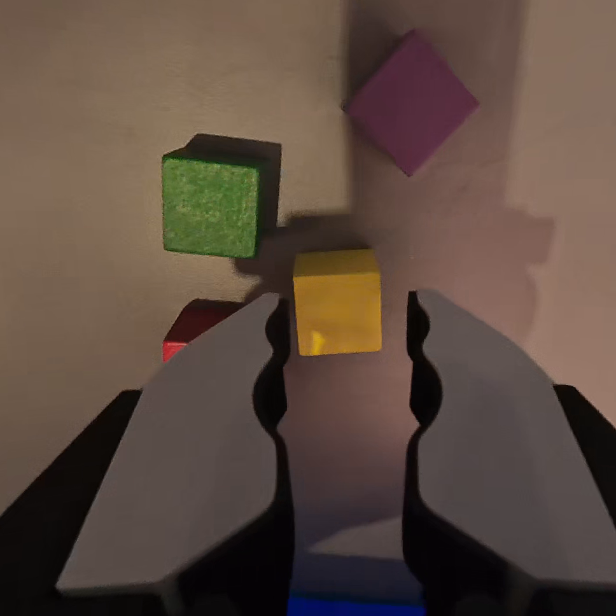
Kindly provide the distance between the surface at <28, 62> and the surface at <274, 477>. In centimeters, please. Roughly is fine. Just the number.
14

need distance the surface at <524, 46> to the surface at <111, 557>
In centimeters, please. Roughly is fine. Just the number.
16

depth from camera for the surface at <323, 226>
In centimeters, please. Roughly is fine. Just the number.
17

